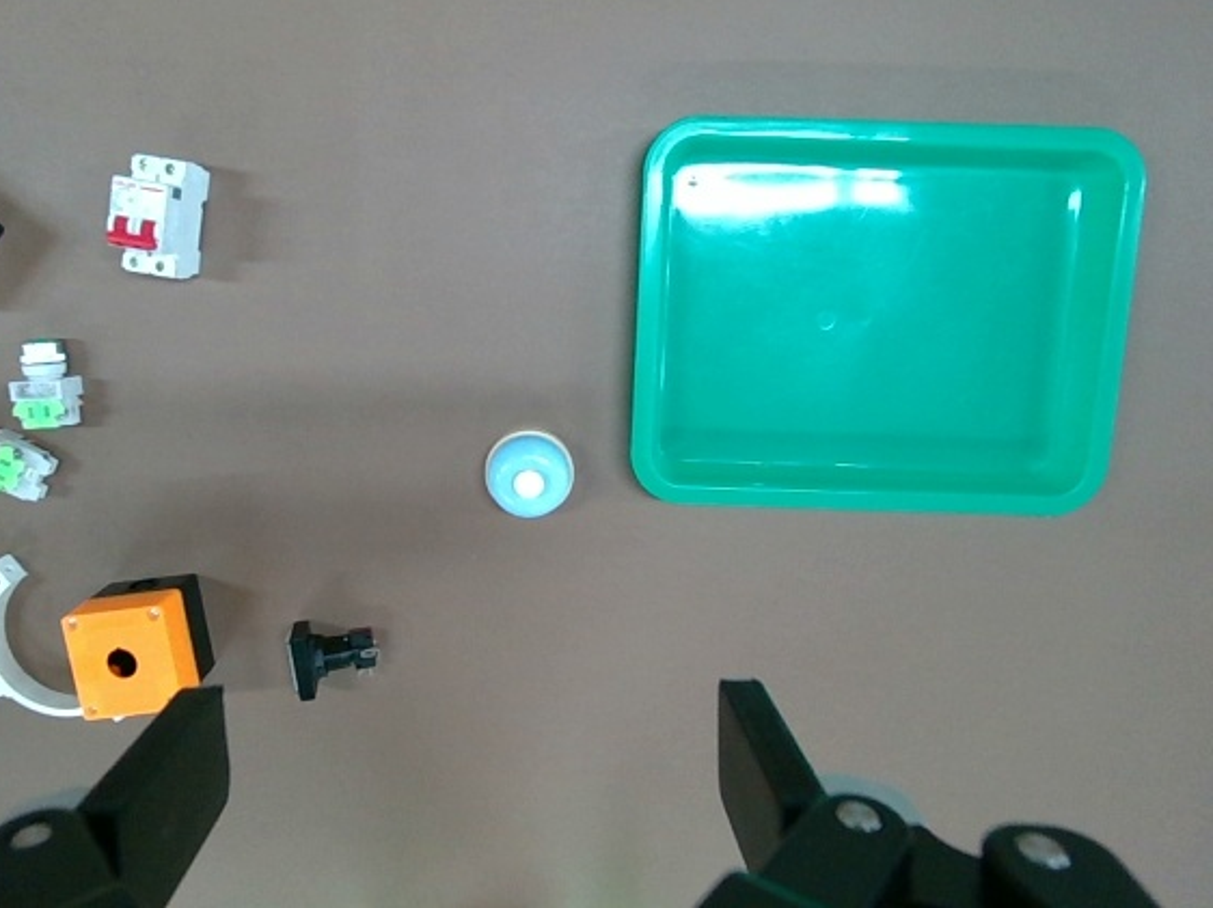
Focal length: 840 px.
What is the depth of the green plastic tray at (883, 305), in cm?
57.0
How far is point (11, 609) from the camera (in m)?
0.64
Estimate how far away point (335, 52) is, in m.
0.57
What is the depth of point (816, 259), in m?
0.59
